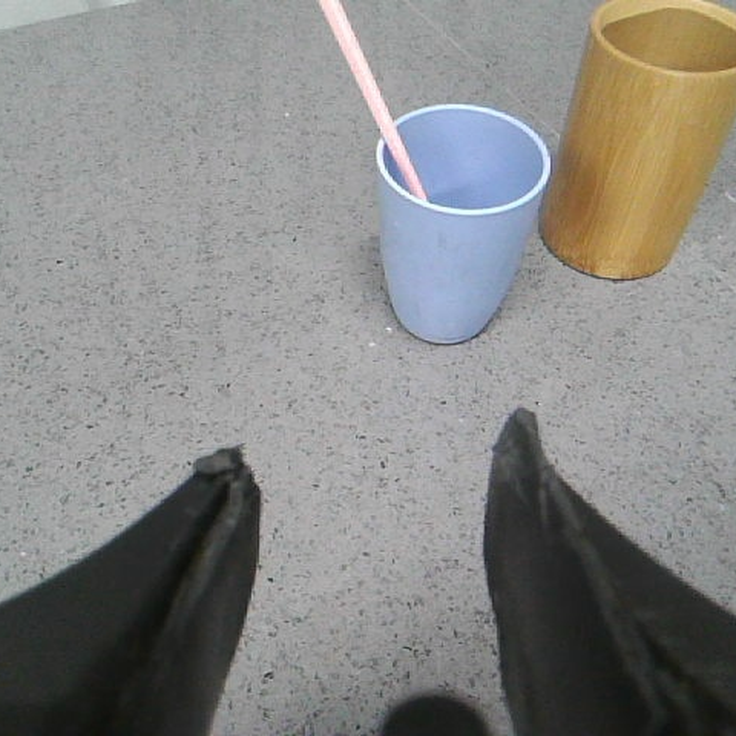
Imagine a barrier running down the left edge of the frame. Which would be nearer to it sideways, the blue cup at x=451, y=246 or the bamboo cylinder at x=693, y=49?
A) the bamboo cylinder
B) the blue cup
B
When handing tools across in bottom-to-top image order, which of the pale pink chopstick at x=390, y=129 or the blue cup at x=451, y=246 passes over last?
A) the blue cup
B) the pale pink chopstick
B
Would moving the gripper rightward in the image take it from the bamboo cylinder at x=693, y=49 toward the pale pink chopstick at x=390, y=129?
A) no
B) yes
A
